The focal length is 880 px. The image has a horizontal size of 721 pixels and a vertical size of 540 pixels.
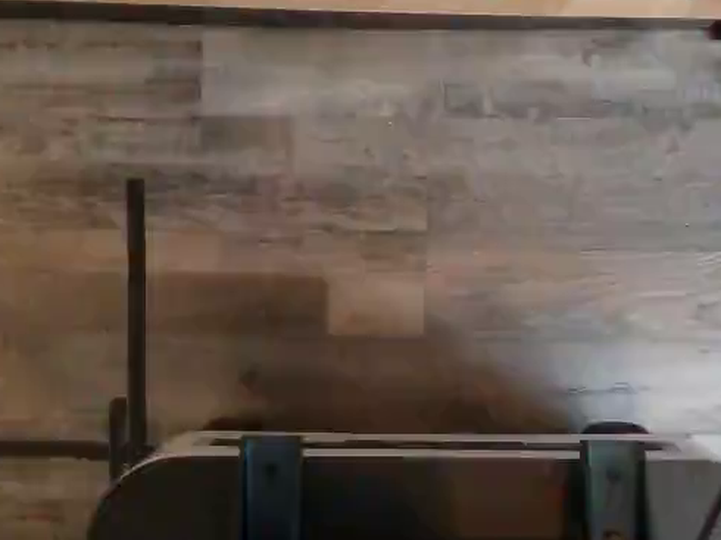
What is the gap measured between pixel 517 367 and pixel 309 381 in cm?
22.5

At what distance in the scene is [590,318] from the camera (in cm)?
95.3

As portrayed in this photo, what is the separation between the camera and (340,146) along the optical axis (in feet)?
3.15

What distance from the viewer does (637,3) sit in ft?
2.87

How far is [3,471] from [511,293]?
0.58 m

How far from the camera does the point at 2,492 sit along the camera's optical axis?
0.98 meters

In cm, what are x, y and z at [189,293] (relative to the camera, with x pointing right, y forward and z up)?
(-18.7, 97.1, -2.6)

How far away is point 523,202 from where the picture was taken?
37.56 inches

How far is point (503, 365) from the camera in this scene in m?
0.96

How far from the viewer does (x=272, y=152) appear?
0.96 m

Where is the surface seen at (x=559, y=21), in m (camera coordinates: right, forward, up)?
(0.210, 0.930, 0.261)

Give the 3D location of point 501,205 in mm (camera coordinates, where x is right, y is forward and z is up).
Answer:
(152, 955, 70)

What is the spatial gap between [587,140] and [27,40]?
617 millimetres

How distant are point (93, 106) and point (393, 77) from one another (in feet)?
1.08

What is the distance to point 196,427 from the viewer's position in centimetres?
97.2

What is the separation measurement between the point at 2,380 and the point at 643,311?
69.9 centimetres

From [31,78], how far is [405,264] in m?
0.45

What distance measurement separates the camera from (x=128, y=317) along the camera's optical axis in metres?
0.97
